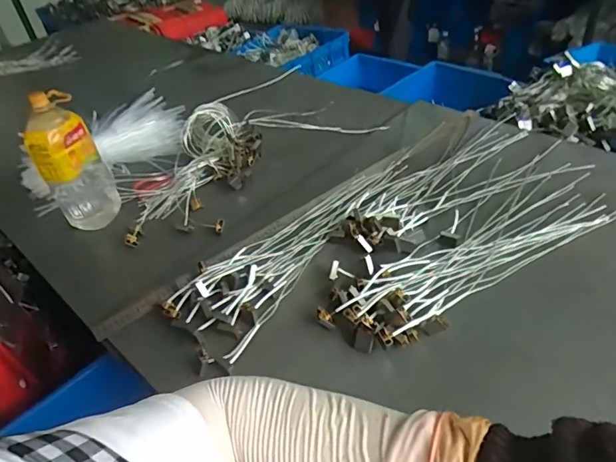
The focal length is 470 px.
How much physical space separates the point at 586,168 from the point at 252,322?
815 mm

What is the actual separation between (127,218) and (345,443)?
0.857 metres

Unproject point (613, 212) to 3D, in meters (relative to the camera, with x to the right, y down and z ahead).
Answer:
(0.590, -0.035, 0.899)

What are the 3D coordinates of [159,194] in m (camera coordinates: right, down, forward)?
(-0.333, -0.083, 1.043)

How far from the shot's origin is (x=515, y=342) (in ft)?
2.365

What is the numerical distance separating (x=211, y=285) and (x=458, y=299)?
1.354 ft

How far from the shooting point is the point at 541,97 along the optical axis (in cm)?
139.7

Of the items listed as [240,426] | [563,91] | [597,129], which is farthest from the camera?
[563,91]

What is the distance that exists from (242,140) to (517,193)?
2.110 ft

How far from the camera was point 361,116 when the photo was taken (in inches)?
50.65

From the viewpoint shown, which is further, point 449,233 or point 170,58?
point 170,58

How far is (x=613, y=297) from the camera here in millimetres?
718

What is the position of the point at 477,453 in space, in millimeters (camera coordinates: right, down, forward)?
(104, 137, 287)

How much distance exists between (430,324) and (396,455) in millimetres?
433

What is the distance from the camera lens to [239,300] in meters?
0.784

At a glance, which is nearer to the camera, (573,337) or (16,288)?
(573,337)

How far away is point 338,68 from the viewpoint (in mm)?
2241

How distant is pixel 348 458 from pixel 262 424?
0.226 feet

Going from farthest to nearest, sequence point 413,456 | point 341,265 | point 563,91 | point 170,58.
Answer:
point 170,58 > point 563,91 > point 341,265 > point 413,456

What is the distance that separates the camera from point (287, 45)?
7.644 ft

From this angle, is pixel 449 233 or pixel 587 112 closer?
pixel 449 233

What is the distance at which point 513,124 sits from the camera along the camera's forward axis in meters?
1.223

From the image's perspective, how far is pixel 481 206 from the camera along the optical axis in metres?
0.955
